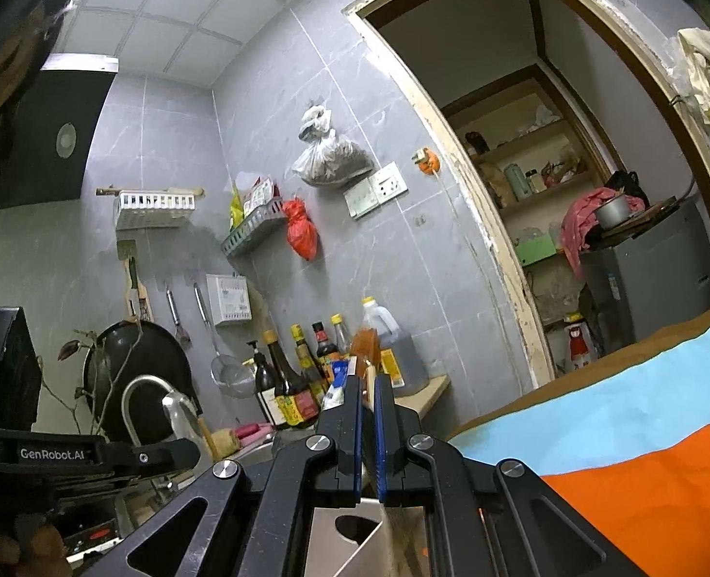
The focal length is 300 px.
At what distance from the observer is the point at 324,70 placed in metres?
0.800

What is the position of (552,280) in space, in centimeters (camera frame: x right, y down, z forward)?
(121.8, -6.8, 155.8)

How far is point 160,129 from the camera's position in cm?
88.4

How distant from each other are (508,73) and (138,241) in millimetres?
2286

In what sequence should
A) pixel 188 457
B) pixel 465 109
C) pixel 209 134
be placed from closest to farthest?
1. pixel 188 457
2. pixel 209 134
3. pixel 465 109

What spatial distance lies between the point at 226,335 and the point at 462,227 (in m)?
0.735

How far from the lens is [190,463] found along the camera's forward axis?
13.2cm

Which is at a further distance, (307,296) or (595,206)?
(595,206)

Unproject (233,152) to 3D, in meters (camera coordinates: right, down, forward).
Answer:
(-0.505, -0.575, 1.079)

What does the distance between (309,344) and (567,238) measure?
1.508m

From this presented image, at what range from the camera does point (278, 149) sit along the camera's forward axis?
0.936 meters

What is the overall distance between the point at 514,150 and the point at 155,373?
7.226ft

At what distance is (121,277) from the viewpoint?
2.115 ft

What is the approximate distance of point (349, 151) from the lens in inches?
27.66

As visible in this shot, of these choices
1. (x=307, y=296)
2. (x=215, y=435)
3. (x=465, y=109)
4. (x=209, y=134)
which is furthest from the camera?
(x=465, y=109)

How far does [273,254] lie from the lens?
98.7 centimetres

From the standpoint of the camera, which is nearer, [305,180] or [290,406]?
[290,406]

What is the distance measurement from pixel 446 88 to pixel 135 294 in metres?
2.182

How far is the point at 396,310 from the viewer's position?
761mm

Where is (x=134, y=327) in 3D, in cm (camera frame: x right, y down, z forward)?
(-50.7, 7.9, 54.4)

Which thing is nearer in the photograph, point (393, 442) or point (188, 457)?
point (393, 442)

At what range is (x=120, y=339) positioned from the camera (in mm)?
528

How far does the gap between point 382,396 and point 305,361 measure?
0.744 meters
